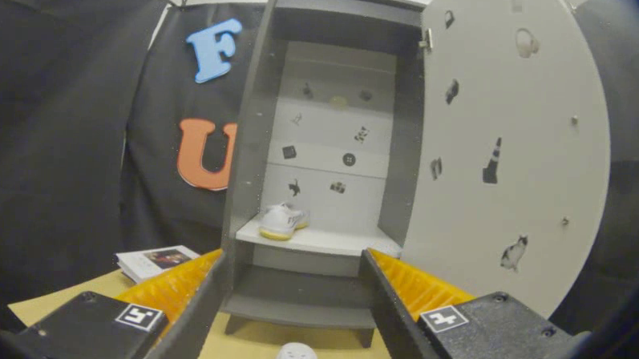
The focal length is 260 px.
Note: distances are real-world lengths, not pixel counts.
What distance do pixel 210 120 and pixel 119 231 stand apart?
0.766 metres

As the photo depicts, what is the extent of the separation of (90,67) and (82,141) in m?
0.359

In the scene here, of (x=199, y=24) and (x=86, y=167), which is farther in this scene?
(x=199, y=24)

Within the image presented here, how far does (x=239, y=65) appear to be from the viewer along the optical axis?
994mm

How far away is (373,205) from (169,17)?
4.638 feet

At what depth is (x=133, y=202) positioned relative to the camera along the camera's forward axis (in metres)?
0.982

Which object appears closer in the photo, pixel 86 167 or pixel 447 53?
pixel 447 53

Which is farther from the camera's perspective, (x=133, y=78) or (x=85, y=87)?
(x=133, y=78)

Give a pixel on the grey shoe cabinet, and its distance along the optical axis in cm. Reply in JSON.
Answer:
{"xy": [333, 125], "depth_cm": 76.4}

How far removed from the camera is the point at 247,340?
1.686 ft

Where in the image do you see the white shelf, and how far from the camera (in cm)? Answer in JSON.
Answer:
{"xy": [325, 240], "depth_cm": 56.7}

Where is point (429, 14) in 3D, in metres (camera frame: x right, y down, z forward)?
(0.272, -0.428, 0.454)

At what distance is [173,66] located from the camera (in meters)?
0.978

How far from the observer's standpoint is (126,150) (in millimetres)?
964

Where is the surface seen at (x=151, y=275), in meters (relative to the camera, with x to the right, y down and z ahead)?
(-0.446, 0.316, 0.570)

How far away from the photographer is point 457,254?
33.5 cm

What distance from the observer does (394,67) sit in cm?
76.1

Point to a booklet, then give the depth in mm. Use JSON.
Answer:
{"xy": [155, 260], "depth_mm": 668}

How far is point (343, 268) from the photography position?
74.4 centimetres

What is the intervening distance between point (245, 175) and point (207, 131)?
585 millimetres
